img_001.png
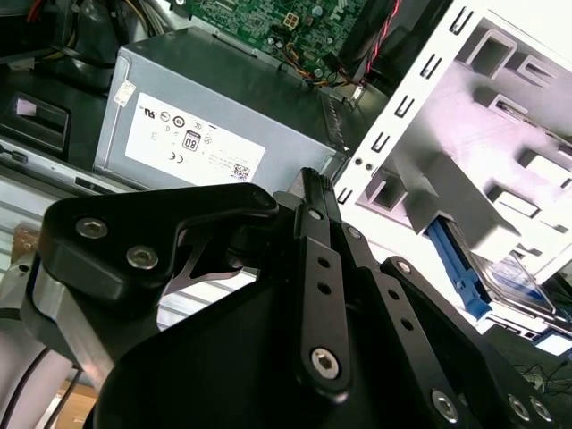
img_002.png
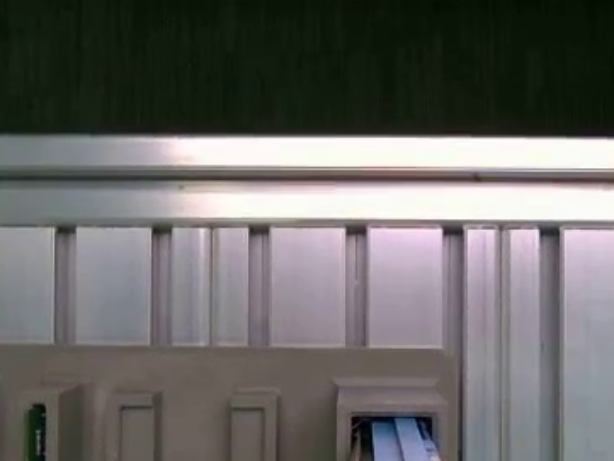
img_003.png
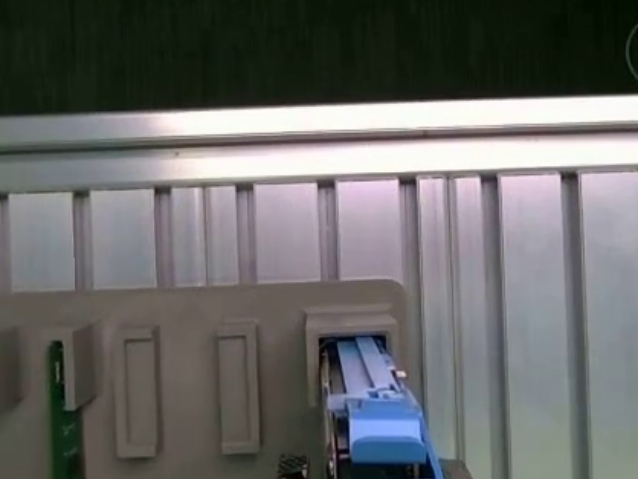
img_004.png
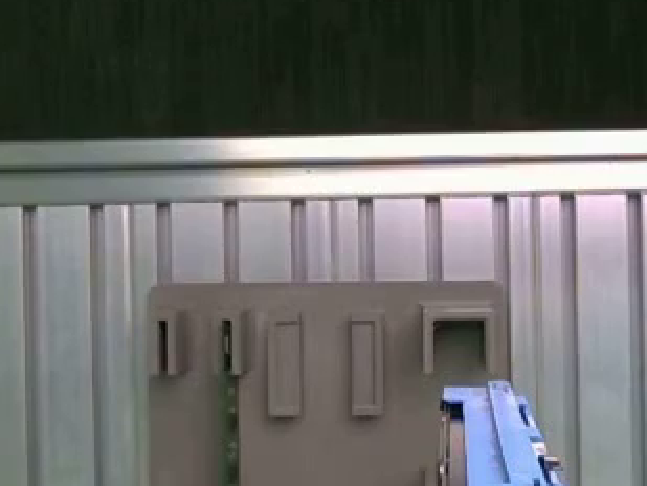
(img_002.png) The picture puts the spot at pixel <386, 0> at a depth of 107 centimeters.
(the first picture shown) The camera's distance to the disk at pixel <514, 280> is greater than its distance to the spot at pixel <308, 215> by 20 centimeters.
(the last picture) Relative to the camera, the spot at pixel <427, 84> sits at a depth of 131 centimeters.
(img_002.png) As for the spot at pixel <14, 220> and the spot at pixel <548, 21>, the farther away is the spot at pixel <548, 21>.
